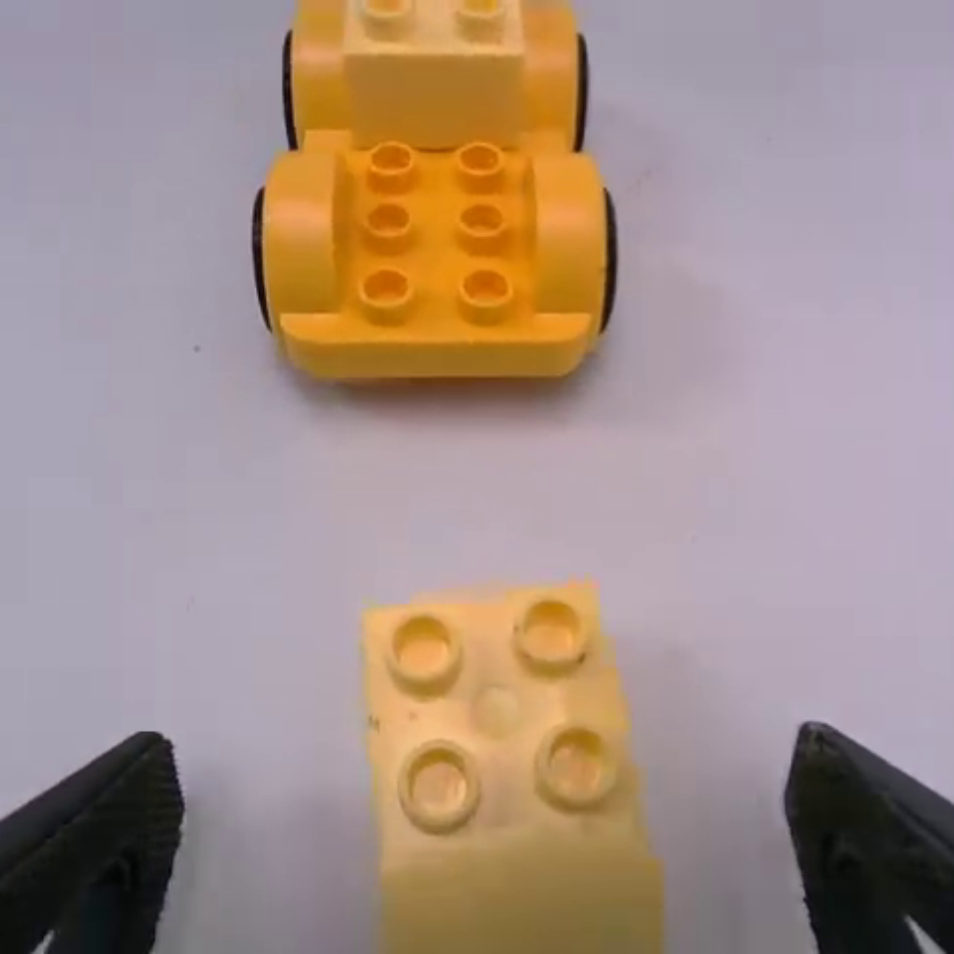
How far do I shift left or right to line up with the paler yellow studded block located at (515, 845) in cm? Answer: Best guess: 0.4 cm to the right.
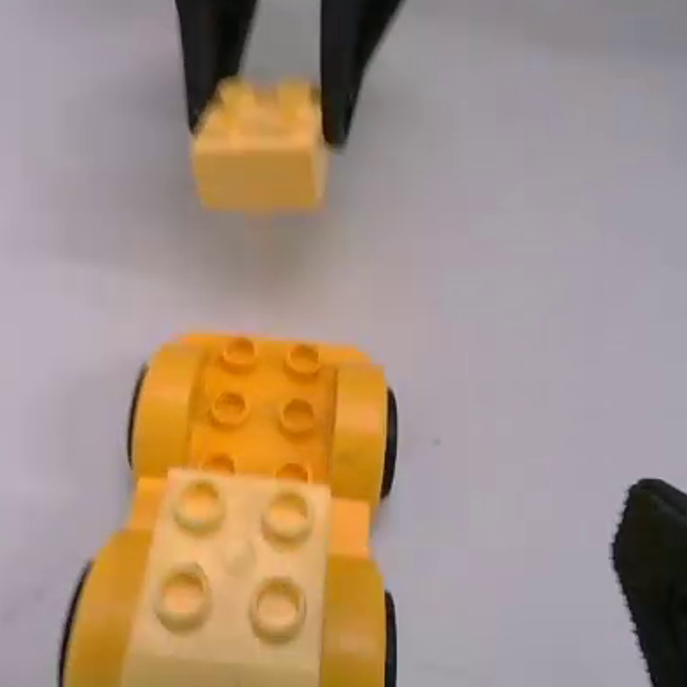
How far do I shift left or right to line up with the pale yellow block located at (235, 574) in cm? Answer: Best guess: 1.0 cm to the left.
